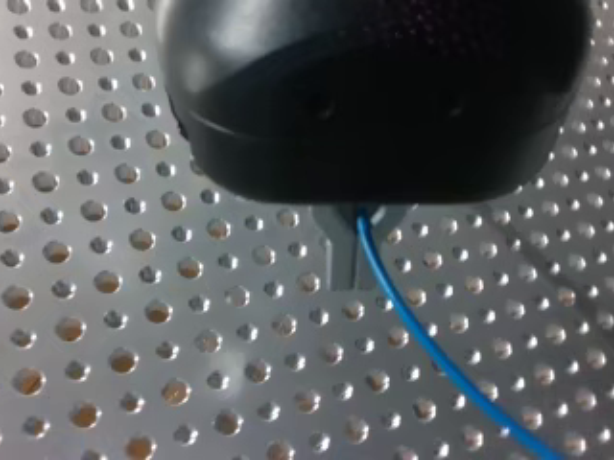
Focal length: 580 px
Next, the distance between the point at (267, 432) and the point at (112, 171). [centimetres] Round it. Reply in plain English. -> distance from the point at (267, 432) to the point at (112, 171) is roughly 11 cm
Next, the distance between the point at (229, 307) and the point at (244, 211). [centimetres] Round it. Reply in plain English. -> distance from the point at (229, 307) to the point at (244, 211) is roughly 4 cm
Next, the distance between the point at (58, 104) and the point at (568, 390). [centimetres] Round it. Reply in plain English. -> distance from the point at (58, 104) to the point at (568, 390) is roughly 23 cm
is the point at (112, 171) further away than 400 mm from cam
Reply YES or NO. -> NO
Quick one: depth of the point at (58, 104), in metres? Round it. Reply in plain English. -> The distance from the camera to the point at (58, 104) is 0.23 m.
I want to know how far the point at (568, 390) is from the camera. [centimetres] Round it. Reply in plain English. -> The point at (568, 390) lies at roughly 23 cm from the camera.
